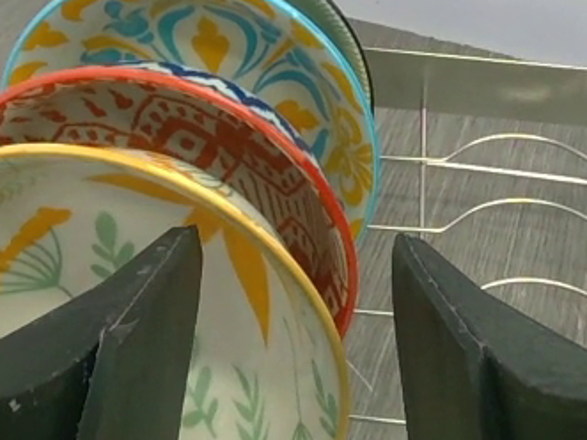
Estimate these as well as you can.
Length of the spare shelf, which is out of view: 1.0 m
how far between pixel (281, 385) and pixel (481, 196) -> Pixel (281, 385) and pixel (481, 196) sit about 0.179m from each other.
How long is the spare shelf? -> 1.0 m
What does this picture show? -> Several colourful patterned bowls stand on edge in a metal wire rack, with two dark gripper fingers in front of them.
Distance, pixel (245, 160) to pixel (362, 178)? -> The Euclidean distance from pixel (245, 160) to pixel (362, 178) measures 0.055m.
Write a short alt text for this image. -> A gripper reaches toward colourful bowls in a wire rack.
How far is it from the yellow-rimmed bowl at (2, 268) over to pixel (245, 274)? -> The 3D distance between the yellow-rimmed bowl at (2, 268) and pixel (245, 274) comes to 0.068m.
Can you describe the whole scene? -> Patterned bowls are lined up on their sides at the left of a metal wire rack, while the right side of the rack is empty. Two dark gripper fingers reach in from the bottom of the view, on either side of the front bowl's rim. A grey surface shows beneath the rack.
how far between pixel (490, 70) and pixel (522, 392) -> Pixel (490, 70) and pixel (522, 392) are 0.240m apart.
